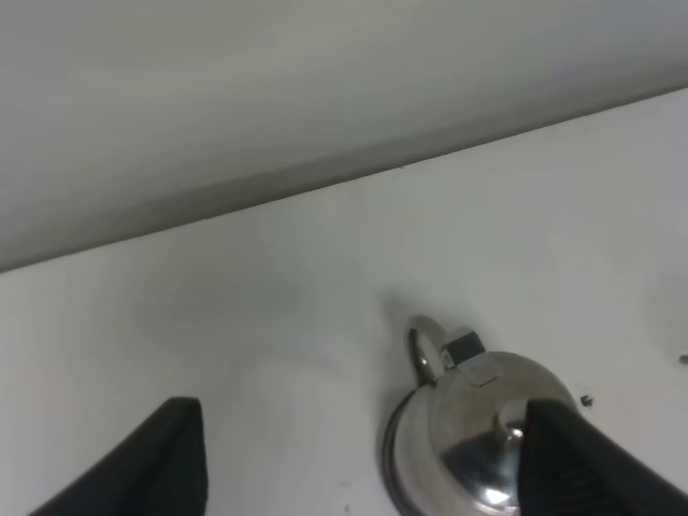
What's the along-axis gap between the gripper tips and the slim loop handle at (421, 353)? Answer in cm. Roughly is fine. roughly 24 centimeters
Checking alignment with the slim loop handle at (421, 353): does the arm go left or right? right
